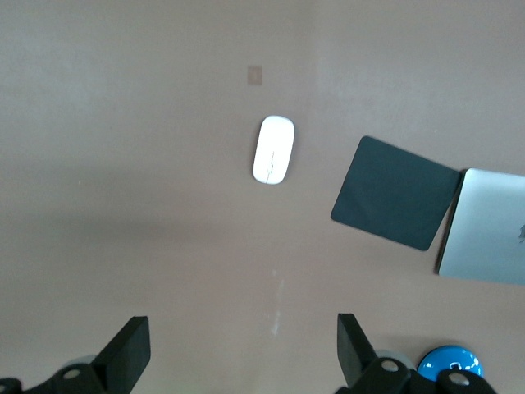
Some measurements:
[request] how wide would u say the mouse is
Answer in mm.
[reply] 58
[request] Which is at less depth: the mouse or the laptop at 484,249?
[reply] mouse
[request] Roughly how long would you say the mouse is (mm)?
[reply] 113
